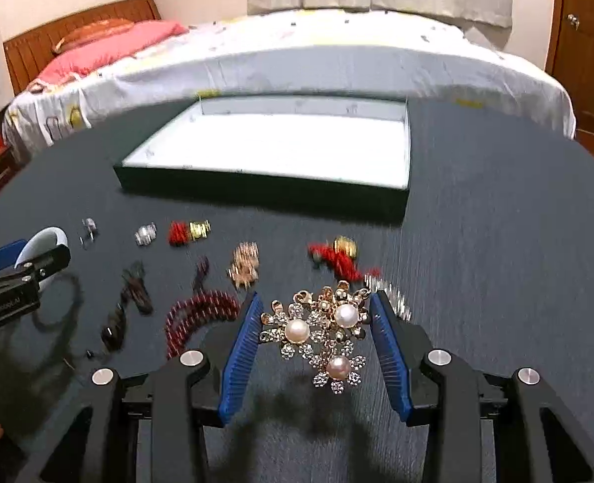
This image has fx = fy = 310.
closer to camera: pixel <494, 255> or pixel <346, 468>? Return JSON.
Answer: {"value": "pixel <346, 468>"}
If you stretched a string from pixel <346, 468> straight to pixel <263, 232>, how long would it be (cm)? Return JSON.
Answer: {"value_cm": 19.0}
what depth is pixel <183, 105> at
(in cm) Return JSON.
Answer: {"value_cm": 58.8}
